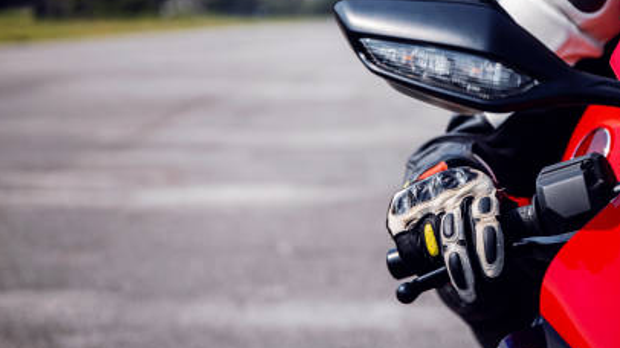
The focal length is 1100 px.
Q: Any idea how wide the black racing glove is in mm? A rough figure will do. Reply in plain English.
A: The black racing glove is approximately 96 millimetres in width.
